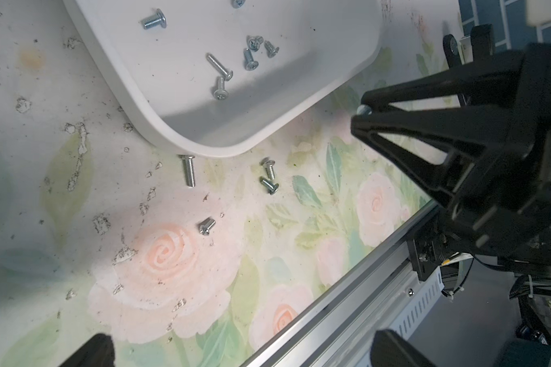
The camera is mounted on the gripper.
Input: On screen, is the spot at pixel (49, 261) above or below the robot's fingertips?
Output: above
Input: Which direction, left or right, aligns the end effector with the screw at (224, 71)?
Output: left
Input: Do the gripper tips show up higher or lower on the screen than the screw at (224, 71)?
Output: lower
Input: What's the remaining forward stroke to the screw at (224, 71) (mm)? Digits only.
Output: 177
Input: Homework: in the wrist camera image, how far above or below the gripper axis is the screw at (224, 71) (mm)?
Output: 62 up
